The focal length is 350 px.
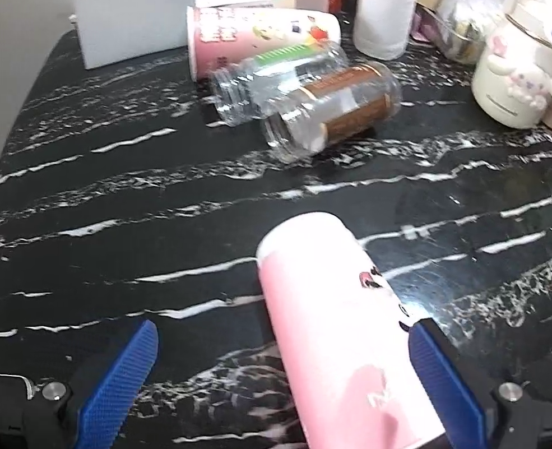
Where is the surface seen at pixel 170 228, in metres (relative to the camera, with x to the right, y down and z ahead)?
(-0.084, 0.004, 0.267)

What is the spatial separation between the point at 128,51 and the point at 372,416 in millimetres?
495

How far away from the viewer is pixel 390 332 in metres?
0.148

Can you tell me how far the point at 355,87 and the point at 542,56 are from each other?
203 millimetres

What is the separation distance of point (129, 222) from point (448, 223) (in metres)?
0.268

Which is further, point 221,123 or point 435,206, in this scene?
point 221,123

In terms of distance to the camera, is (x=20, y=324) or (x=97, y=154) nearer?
(x=20, y=324)

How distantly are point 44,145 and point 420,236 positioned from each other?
16.08 inches

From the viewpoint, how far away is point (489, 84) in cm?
29.9

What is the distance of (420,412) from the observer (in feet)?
0.389

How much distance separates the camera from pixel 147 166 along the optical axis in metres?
0.304

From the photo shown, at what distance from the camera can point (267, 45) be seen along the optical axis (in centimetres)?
32.4

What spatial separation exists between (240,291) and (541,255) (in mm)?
264

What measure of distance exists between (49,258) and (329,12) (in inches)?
17.81

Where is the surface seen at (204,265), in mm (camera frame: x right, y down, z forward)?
(-53, 30, 250)

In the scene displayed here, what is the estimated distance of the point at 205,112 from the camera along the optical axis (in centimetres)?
34.1

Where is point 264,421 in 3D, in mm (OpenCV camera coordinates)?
(-8, 124, 191)

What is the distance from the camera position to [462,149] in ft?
1.006

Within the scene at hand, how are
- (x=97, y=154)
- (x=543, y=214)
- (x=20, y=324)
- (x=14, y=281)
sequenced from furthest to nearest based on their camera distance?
(x=97, y=154)
(x=543, y=214)
(x=14, y=281)
(x=20, y=324)

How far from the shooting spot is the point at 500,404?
0.063 meters

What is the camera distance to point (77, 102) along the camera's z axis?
1.217 feet

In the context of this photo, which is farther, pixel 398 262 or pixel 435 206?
pixel 435 206

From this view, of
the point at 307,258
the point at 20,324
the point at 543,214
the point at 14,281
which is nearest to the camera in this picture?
the point at 307,258
